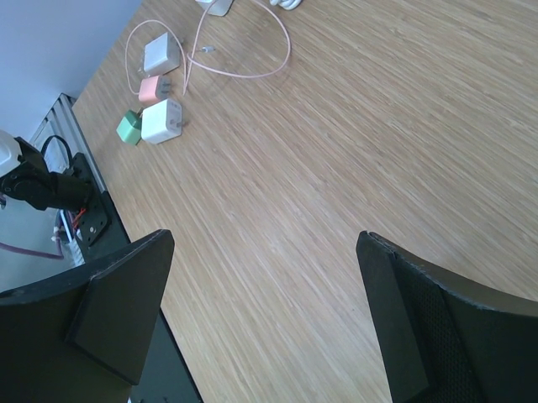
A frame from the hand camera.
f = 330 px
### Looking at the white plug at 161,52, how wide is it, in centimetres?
Approx. 6.5 cm.

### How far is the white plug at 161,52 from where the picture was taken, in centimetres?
Approx. 52.9 cm.

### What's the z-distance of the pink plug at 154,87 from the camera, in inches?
Approx. 20.6 in.

